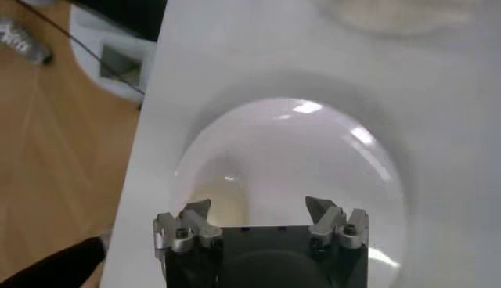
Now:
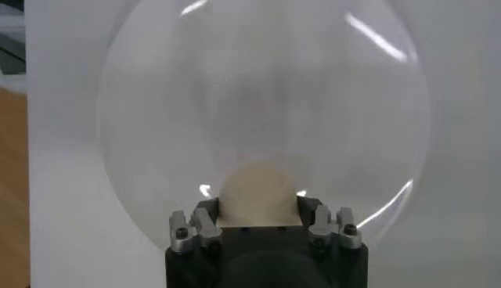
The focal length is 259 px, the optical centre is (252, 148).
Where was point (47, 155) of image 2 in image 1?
[133, 193]
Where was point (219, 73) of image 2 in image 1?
[258, 172]
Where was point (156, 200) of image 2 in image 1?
hidden
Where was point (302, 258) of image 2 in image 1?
on the gripper
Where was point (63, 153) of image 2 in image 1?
[143, 195]
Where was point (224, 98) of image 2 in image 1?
[257, 189]
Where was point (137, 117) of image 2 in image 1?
[196, 188]
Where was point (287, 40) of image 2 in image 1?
[312, 161]
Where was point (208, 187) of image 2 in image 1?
hidden
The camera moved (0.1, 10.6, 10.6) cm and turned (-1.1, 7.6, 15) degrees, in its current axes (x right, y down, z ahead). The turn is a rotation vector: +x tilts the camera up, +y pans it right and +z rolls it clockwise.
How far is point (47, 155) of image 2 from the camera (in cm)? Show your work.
Same point in image 1: (133, 193)
Lens distortion: small
With the camera's turn undone = (133, 193) rotated by (1.1, -7.6, -15) degrees = (106, 227)
Shift in y = 227 - 155 = 72 px
Pixels from centre = 227 - 148 = 79 px
Depth = (focal length * move down - pixels from centre * move ahead) / shift = (259 * 10.6 - 79 * 10.6) / 72 = (2745.4 - 837.4) / 72 = 1908 / 72 = 26.5 cm
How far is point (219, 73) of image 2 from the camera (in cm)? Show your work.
Same point in image 1: (258, 172)
Lens distortion: small
With the camera's turn undone = (258, 172) rotated by (1.1, -7.6, -15) degrees = (229, 169)
Shift in y = 169 - 73 = 96 px
Pixels from centre = 169 - 148 = 21 px
Depth = (focal length * move down - pixels from centre * move ahead) / shift = (259 * 10.6 - 21 * 10.6) / 96 = (2745.4 - 222.6) / 96 = 2522.8 / 96 = 26.3 cm
